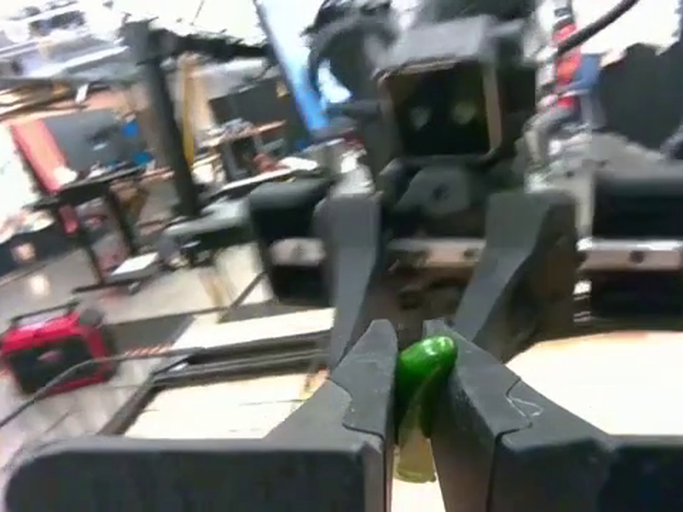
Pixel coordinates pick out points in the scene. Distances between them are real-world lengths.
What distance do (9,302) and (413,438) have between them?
16.862ft

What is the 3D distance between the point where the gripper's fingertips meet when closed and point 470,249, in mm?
85

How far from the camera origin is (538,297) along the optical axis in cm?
16.3

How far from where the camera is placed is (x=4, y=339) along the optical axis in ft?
8.135

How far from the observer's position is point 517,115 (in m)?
0.181

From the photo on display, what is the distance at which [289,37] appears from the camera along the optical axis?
0.781 metres

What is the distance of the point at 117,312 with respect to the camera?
136.26 inches

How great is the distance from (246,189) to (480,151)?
103.3 centimetres

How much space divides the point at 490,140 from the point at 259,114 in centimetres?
400.3

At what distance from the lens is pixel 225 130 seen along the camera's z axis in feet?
12.914

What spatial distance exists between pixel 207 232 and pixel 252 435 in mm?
539

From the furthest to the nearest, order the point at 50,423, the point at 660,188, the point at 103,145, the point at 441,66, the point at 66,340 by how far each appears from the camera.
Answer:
the point at 103,145
the point at 66,340
the point at 50,423
the point at 441,66
the point at 660,188

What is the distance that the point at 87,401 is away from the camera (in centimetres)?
242.6

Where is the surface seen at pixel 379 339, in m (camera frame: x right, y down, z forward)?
(0.008, 0.017, 0.094)

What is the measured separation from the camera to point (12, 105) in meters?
4.415

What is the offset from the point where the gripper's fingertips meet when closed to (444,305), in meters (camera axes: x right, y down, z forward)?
(0.029, 0.001, 0.090)

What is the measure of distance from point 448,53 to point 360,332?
107mm

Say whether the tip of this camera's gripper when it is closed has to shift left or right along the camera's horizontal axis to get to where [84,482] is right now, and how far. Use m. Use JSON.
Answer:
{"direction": "left", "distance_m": 0.037}

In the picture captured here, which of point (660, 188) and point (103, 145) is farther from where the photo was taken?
point (103, 145)

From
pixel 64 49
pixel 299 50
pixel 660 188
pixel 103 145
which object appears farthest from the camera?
pixel 64 49

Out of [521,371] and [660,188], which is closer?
[660,188]

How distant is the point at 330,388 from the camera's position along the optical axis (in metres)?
0.072

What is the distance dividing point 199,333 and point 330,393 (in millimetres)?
748

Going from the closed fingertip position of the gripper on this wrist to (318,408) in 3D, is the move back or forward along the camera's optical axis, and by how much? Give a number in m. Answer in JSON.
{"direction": "back", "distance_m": 0.043}

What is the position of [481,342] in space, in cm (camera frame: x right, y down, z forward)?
(4.2, 2.6, 13.6)

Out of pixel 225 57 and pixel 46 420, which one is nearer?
pixel 225 57

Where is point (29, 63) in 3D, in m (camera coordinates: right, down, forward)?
(-2.979, -1.843, 4.562)
